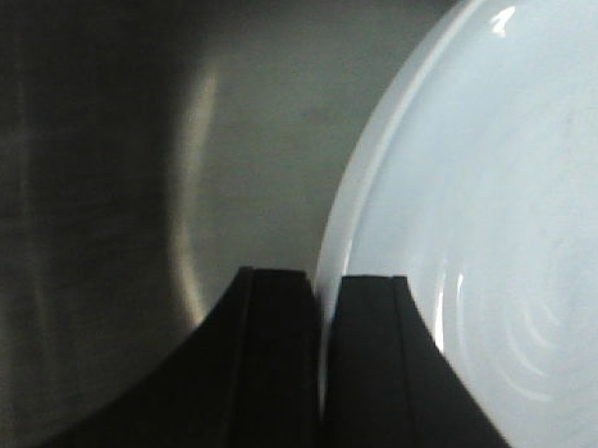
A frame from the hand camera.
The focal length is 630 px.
Query: which is deeper pixel (473,310) or pixel (246,13)
Result: pixel (246,13)
Query: Say the depth of pixel (524,365). (Unit: centimetres)
Result: 15.9
Query: Pixel (73,71) and pixel (405,328): which one is nearer to the camera?
Result: pixel (405,328)
Query: From pixel (524,365), how far is pixel (54,393) (centimetres)?
Result: 14.9
